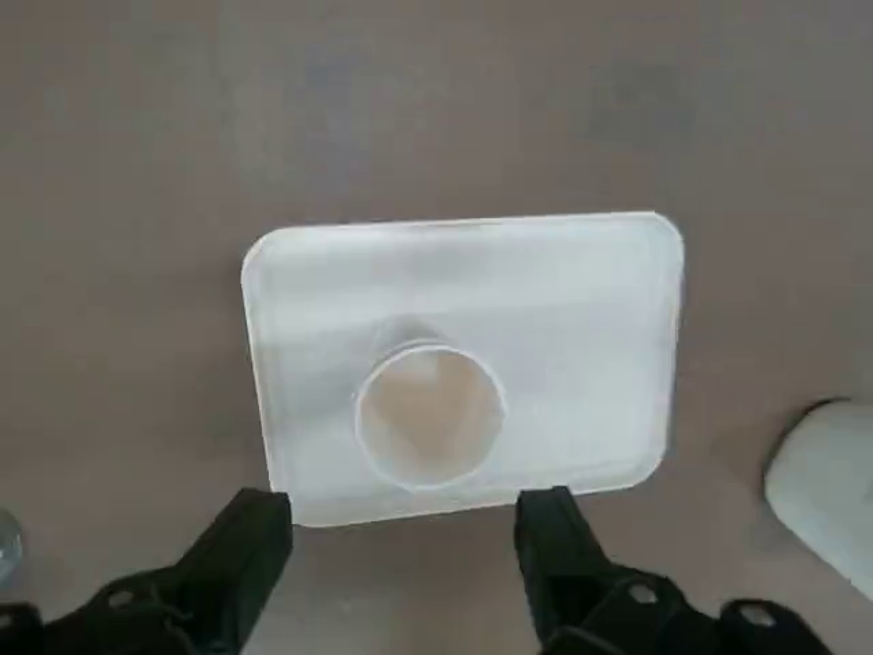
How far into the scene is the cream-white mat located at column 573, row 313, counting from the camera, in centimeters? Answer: 38.4
